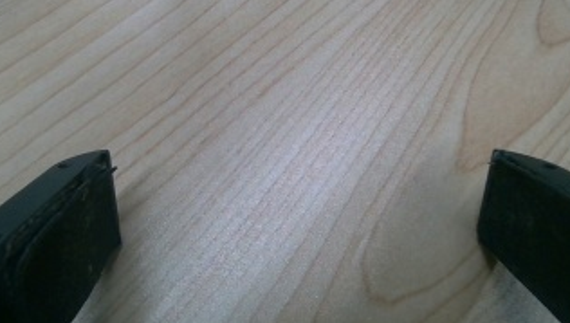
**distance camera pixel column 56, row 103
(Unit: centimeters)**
10.9

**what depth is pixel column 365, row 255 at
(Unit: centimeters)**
9.7

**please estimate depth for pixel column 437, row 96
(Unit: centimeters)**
11.8

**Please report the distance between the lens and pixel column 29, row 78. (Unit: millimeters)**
112

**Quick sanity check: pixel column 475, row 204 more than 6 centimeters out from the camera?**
yes

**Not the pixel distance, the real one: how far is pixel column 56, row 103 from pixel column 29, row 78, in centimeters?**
1.4

